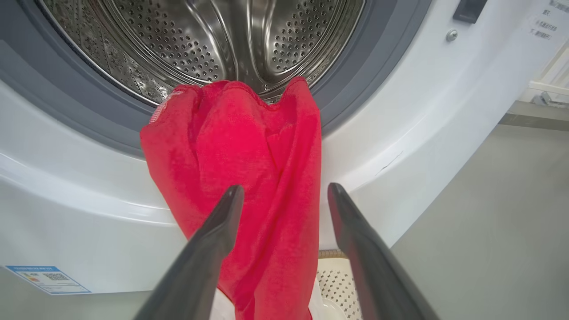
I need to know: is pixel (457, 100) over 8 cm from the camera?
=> Yes.
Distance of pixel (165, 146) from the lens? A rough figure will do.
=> Roughly 17 cm.
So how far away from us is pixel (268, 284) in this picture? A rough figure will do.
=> Roughly 18 cm.
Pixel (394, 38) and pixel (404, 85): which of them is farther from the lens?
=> Pixel (404, 85).
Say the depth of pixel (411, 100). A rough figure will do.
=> Roughly 19 cm.
